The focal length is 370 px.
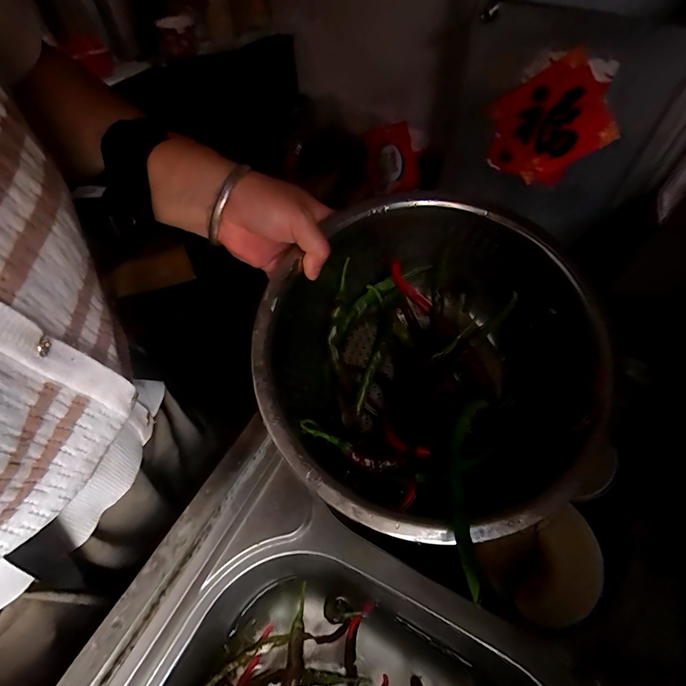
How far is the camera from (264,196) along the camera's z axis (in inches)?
10.26

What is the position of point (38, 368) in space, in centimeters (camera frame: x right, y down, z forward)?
(-16.1, 1.3, 19.8)

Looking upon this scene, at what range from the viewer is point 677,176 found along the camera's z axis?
1314 mm

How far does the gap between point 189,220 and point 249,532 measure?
0.924 feet

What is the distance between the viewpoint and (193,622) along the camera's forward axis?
0.32m

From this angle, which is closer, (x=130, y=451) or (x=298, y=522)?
(x=130, y=451)

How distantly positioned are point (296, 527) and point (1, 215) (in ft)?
1.06

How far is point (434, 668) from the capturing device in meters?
0.39

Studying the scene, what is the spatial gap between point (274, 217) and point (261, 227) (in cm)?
1.3

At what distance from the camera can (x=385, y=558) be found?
352 millimetres

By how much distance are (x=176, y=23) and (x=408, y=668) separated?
1.94 m

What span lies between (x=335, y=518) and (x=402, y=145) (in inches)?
69.62

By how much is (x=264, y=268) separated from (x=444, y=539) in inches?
9.59

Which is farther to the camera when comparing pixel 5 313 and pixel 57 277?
pixel 57 277

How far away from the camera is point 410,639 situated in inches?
15.81

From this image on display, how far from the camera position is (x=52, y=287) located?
206mm

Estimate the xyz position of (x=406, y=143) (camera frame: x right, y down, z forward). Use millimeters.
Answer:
(294, -920, 1721)

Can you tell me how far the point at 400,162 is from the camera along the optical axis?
5.707ft

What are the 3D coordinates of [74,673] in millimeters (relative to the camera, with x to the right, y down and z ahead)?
(-193, 237, 268)

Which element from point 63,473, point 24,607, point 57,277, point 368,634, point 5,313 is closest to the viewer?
point 5,313

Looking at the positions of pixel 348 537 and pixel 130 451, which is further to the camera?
pixel 348 537

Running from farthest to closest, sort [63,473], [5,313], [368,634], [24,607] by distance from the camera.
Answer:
1. [368,634]
2. [24,607]
3. [63,473]
4. [5,313]

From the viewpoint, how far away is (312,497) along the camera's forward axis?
0.38 metres
